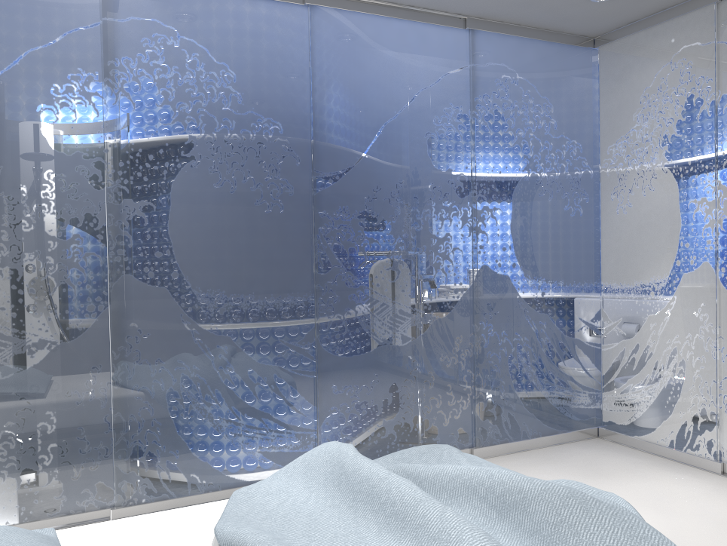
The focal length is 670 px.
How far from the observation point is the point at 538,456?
4.22m

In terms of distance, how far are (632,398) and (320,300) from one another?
2198mm

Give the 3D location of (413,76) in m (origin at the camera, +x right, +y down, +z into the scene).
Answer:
(0.30, -1.17, 3.97)

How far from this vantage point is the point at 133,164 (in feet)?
10.9

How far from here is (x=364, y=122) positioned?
12.6ft

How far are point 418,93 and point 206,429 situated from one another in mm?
2266

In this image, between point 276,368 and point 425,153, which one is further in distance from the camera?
point 425,153

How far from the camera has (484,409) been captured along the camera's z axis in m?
4.20

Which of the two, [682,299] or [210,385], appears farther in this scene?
[682,299]

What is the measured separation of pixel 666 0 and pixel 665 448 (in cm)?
269

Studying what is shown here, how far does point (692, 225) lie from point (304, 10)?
101 inches

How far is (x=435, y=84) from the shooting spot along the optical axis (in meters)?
4.04

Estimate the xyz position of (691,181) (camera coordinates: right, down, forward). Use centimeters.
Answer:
(193, -54, 392)

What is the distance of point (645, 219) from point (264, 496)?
10.0 ft

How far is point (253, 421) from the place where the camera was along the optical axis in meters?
3.59

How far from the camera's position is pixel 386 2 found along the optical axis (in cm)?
385

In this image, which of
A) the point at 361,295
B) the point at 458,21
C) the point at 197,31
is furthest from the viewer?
the point at 458,21

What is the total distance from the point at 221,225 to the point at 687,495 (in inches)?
111

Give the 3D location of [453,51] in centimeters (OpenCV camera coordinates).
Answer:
(55, -135, 409)

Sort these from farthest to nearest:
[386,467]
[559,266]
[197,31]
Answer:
1. [559,266]
2. [197,31]
3. [386,467]

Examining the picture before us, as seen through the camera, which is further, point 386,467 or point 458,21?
point 458,21

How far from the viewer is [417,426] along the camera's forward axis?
402 centimetres

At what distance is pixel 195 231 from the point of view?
3446 mm
